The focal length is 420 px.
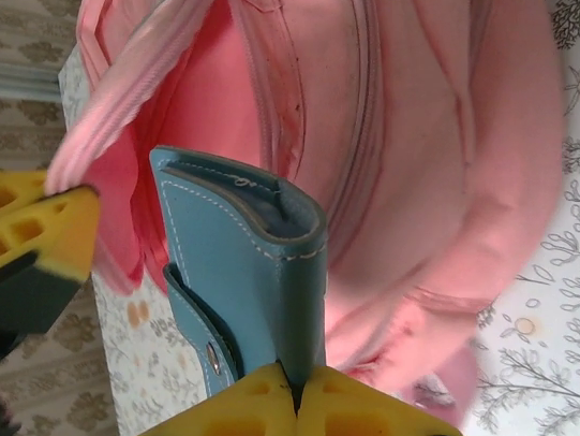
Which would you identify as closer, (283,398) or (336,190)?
(283,398)

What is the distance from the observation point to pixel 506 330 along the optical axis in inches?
8.97

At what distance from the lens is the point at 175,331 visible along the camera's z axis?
1.660ft

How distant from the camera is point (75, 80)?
0.68 m

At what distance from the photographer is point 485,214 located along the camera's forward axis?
21.1cm

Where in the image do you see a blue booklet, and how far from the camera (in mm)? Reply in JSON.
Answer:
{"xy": [256, 262], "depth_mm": 83}

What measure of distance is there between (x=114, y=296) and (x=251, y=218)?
627mm

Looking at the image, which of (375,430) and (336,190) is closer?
(375,430)

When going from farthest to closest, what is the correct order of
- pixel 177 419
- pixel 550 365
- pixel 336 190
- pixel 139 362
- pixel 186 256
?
pixel 139 362 > pixel 550 365 > pixel 336 190 > pixel 186 256 > pixel 177 419

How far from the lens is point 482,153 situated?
0.682 feet

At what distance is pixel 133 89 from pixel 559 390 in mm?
244

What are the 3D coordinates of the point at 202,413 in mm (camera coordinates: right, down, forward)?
(-15, 33, 70)

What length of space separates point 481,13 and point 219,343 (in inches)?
7.56

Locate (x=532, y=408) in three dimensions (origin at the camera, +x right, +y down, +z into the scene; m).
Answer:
(0.131, 0.103, 0.221)

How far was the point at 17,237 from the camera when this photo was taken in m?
0.16

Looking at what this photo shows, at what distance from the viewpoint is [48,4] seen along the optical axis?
0.61 m

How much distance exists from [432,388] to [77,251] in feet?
0.72

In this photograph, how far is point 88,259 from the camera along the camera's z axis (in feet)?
0.59
